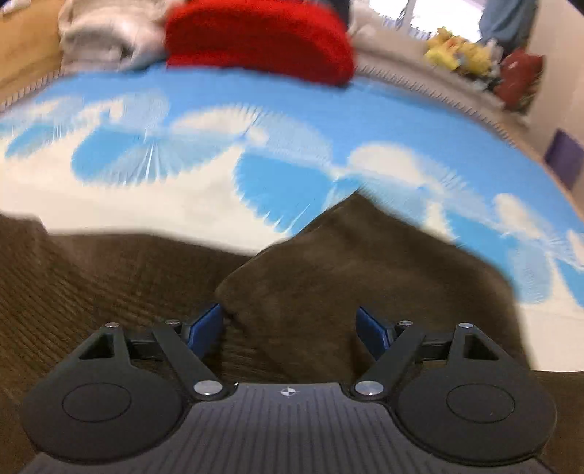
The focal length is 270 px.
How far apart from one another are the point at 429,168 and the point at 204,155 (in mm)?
391

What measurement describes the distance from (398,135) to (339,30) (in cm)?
40.8

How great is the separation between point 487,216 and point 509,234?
0.054 m

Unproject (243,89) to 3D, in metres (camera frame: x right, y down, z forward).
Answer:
(-0.106, -0.372, 0.581)

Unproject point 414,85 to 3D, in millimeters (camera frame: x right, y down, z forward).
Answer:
(584, -727, 1007)

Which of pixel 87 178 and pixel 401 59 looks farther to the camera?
pixel 401 59

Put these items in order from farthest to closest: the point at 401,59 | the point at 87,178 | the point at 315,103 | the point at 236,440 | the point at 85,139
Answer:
the point at 401,59 → the point at 315,103 → the point at 85,139 → the point at 87,178 → the point at 236,440

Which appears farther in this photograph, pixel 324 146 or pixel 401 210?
pixel 324 146

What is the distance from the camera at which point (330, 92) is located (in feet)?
2.176

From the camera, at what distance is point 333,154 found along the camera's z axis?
1.345 ft

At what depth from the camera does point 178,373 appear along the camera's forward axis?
0.062 metres

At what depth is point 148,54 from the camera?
63.9cm

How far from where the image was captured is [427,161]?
1.534 ft

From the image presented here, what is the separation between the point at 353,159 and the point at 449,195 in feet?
0.579

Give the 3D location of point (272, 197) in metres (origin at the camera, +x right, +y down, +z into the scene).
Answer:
(-0.018, -0.054, 0.318)

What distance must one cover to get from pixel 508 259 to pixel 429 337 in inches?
14.31

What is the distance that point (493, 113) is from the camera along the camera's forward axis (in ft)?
3.176

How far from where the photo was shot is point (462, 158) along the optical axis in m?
0.531

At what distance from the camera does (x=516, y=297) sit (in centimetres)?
26.3

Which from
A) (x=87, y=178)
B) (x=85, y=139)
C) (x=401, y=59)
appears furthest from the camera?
(x=401, y=59)

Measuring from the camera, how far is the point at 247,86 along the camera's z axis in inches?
23.57

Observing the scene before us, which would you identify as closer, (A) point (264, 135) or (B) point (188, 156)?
(B) point (188, 156)

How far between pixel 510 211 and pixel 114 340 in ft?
2.028
